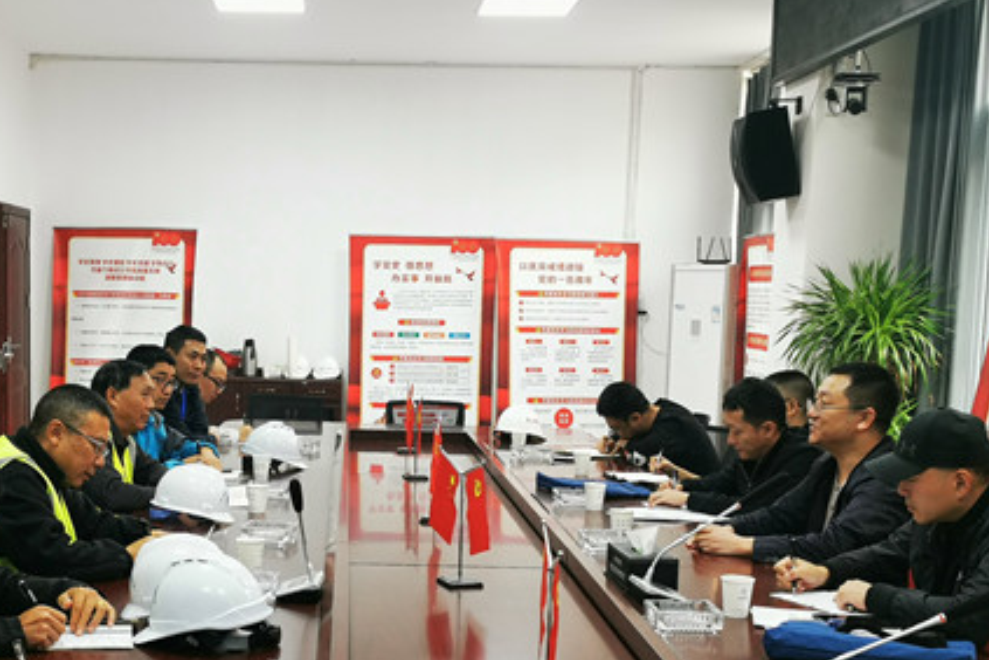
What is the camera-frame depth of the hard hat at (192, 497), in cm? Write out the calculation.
Opposite edges: (152, 498), (229, 499)
True size across the line of sight ~ 23.1 cm
Size in pixels = sqrt((229 - 152)**2 + (499 - 498)**2) = 77 px
Focal length ~ 1470 px
Distance = focal length * true size / size in pixels = 1470 * 23.1 / 77 = 441.0 cm
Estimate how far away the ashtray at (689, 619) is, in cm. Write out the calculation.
Opposite edges: (645, 616), (723, 617)
True size across the line of sight ~ 16.7 cm
Size in pixels = sqrt((723 - 645)**2 + (617 - 616)**2) = 78 px
Distance = focal length * true size / size in pixels = 1470 * 16.7 / 78 = 314.7 cm
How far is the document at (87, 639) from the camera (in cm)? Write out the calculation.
Opposite edges: (50, 648), (135, 644)
True size across the line of sight ~ 17.1 cm
Size in pixels = sqrt((135 - 50)**2 + (648 - 644)**2) = 85 px
Distance = focal length * true size / size in pixels = 1470 * 17.1 / 85 = 295.7 cm
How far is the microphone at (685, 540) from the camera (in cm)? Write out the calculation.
Opposite edges: (646, 592), (738, 502)
True size across the line of sight ~ 28.2 cm
Size in pixels = sqrt((738 - 646)**2 + (592 - 502)**2) = 129 px
Distance = focal length * true size / size in pixels = 1470 * 28.2 / 129 = 321.3 cm
